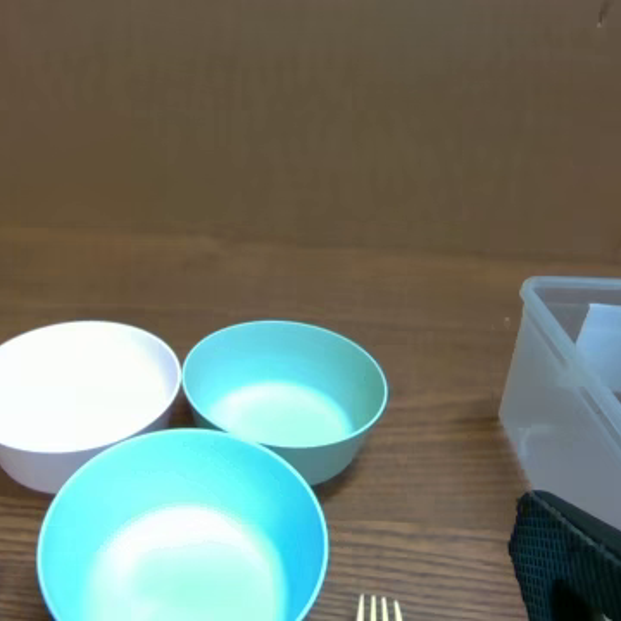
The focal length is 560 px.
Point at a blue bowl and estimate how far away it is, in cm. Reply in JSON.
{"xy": [181, 537], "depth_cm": 27.8}
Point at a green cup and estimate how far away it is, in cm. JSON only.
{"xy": [285, 385], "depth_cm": 38.6}
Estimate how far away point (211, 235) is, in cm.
62.3
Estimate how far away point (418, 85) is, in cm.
53.0
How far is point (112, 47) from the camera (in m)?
0.531
